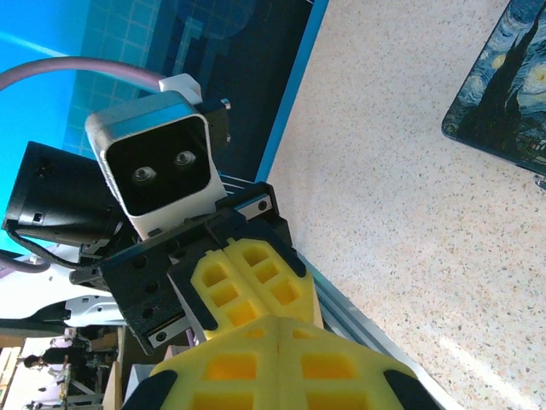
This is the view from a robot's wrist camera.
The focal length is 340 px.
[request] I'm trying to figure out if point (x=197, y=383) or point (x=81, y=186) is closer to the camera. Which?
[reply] point (x=197, y=383)
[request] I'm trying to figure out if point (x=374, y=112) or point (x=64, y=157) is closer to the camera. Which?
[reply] point (x=64, y=157)
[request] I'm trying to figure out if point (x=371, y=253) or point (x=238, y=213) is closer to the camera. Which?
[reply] point (x=238, y=213)
